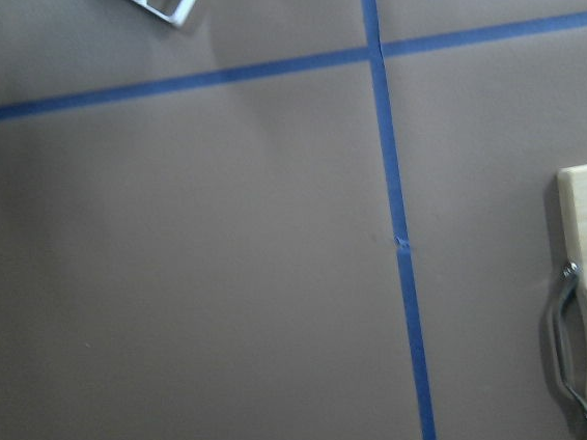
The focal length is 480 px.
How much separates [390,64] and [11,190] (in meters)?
0.282

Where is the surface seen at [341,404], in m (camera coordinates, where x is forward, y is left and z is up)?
(0.350, -0.035, -0.133)

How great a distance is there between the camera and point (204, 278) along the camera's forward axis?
0.347 meters

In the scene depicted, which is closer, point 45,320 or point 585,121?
point 585,121

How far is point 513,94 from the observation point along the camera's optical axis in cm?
33.1

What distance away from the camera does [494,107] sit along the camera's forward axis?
332 mm

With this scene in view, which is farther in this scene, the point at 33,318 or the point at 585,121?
the point at 33,318

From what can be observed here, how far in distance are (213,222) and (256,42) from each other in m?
0.129

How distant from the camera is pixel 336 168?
0.338 metres

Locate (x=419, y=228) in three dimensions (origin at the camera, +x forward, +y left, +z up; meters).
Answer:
(0.339, -0.089, -0.006)

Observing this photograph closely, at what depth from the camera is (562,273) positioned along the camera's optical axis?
0.337m

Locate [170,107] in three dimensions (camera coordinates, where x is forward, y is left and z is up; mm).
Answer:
(338, 86, 79)

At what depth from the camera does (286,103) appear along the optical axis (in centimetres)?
33.6

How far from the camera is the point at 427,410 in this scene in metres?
0.348

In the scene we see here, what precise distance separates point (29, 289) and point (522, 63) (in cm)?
38.2

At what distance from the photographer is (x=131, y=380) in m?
0.353

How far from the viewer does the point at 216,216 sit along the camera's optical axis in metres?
0.343

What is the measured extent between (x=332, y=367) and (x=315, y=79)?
0.205m

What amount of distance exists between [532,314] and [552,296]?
0.74 inches

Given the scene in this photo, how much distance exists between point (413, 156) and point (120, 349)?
0.824ft
